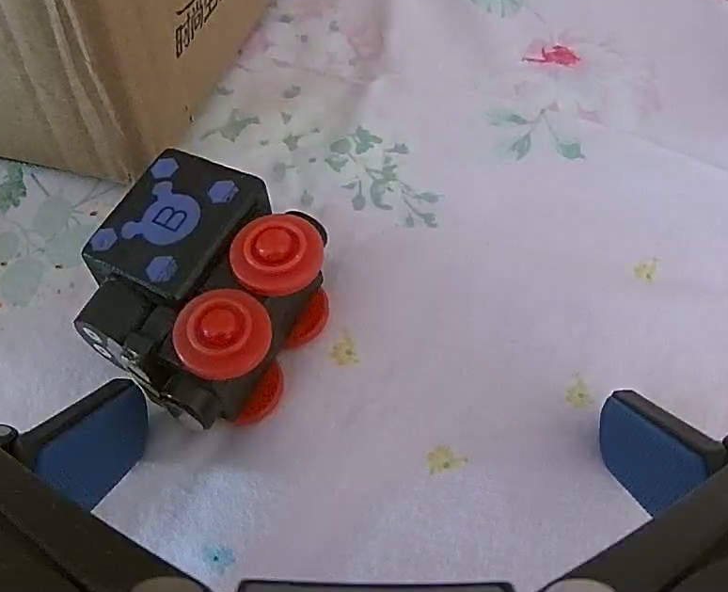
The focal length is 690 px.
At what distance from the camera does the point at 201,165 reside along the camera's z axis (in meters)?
0.156

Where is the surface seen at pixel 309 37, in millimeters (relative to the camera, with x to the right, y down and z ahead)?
(-18, -85, 220)

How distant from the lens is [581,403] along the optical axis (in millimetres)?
155

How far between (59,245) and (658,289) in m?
0.159

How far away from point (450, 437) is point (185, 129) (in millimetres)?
108

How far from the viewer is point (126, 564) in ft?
0.210

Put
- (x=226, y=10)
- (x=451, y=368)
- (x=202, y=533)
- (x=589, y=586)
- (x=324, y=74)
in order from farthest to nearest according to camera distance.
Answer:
(x=324, y=74), (x=226, y=10), (x=451, y=368), (x=202, y=533), (x=589, y=586)

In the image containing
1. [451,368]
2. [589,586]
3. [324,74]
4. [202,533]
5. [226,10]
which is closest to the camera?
[589,586]

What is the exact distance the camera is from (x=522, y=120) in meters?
0.201

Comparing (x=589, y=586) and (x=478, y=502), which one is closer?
(x=589, y=586)

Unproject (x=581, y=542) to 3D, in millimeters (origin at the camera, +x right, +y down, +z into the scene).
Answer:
(46, 53, 137)

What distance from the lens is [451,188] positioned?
18.7 cm

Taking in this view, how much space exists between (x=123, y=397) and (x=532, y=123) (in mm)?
139

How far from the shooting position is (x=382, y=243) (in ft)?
0.582

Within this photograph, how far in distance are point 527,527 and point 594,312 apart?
57mm

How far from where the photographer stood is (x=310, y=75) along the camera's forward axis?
20.9cm

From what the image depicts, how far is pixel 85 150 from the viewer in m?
0.168

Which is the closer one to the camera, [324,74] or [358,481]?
[358,481]

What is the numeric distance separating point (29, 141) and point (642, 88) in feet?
0.619

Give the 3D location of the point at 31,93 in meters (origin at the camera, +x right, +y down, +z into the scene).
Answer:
(-0.082, -0.048, 0.154)

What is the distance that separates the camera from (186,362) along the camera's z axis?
131mm

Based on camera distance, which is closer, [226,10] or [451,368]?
[451,368]

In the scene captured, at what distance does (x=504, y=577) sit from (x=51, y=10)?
0.497 ft
